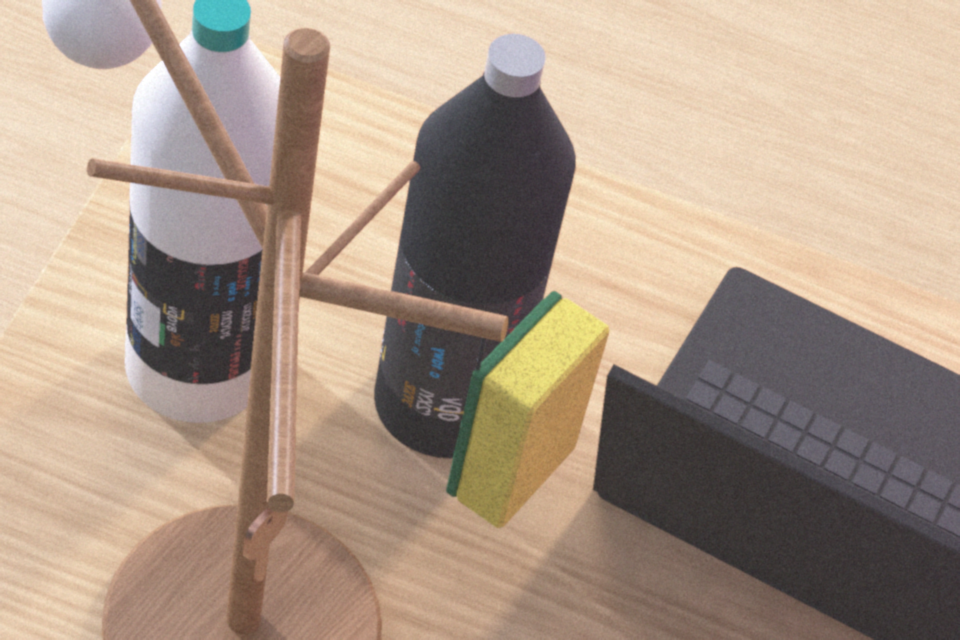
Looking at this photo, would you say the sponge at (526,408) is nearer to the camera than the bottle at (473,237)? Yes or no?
yes
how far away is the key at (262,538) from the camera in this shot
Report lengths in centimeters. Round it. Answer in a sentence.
That's 97 centimetres.
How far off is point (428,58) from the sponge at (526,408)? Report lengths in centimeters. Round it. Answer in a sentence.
They're about 170 centimetres apart.
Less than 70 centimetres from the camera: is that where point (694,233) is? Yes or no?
no
